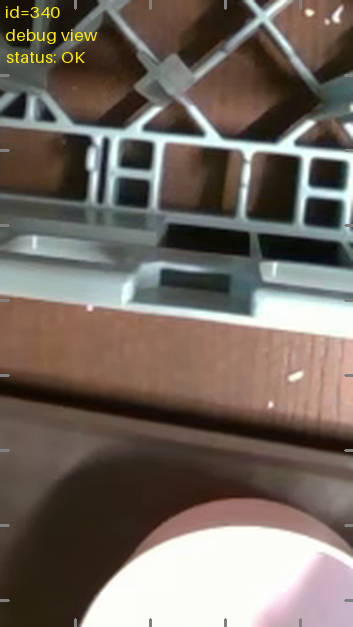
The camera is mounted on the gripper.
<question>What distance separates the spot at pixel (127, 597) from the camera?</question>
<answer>10.7 in</answer>
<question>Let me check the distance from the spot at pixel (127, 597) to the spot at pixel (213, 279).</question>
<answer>5.0 in</answer>
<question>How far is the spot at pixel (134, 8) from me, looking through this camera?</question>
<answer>10.3 in</answer>
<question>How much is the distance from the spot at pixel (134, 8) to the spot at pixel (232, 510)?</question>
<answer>7.2 in</answer>
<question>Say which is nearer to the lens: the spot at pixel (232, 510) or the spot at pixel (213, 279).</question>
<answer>The spot at pixel (213, 279)</answer>
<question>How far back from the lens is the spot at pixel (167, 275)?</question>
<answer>8.0 in</answer>
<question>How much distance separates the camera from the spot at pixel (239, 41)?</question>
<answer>9.9 in</answer>
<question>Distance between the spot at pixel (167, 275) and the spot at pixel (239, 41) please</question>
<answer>3.9 in</answer>
